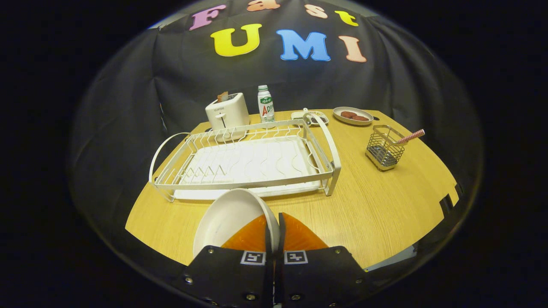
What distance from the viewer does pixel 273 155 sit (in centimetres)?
37.6

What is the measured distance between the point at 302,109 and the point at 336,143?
0.541 m

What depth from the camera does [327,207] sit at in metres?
0.222

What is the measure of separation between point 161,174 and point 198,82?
28.09 inches

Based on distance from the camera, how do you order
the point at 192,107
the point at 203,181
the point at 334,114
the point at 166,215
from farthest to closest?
the point at 192,107, the point at 334,114, the point at 203,181, the point at 166,215

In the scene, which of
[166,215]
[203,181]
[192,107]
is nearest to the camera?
[166,215]

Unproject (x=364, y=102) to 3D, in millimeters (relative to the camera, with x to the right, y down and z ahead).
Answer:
(616, -474, 786)

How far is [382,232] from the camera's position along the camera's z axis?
0.150 metres

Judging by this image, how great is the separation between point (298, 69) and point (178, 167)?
33.09 inches

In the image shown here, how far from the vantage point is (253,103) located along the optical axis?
0.776 metres

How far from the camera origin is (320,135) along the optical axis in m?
0.459

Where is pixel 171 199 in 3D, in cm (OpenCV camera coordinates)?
(-26.5, 11.4, 26.1)

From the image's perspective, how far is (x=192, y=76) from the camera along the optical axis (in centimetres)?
57.9

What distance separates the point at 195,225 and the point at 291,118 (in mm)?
561

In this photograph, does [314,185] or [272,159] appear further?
[272,159]

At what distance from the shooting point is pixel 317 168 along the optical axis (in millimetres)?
304

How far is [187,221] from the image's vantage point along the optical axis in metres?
0.212

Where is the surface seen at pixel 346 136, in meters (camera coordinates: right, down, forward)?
(0.233, -0.092, 0.434)

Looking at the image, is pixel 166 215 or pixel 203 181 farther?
pixel 203 181

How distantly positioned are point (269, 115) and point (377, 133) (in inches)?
14.53

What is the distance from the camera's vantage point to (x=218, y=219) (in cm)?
18.9

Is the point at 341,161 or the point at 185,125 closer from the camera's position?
the point at 341,161

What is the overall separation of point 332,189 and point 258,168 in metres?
0.182
